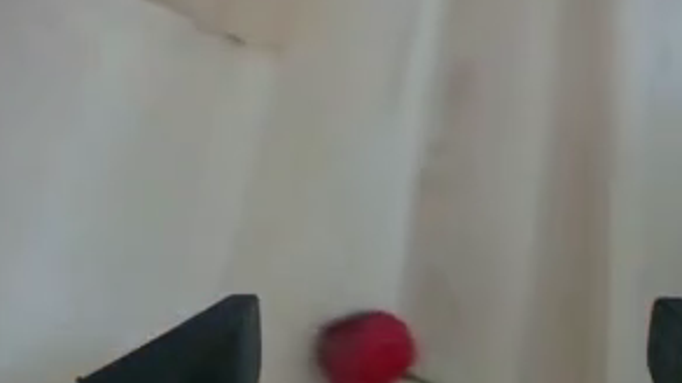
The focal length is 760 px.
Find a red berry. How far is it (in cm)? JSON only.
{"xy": [365, 344], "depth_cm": 17.5}
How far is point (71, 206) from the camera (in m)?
0.160
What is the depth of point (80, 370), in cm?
15.4
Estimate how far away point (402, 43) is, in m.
0.217
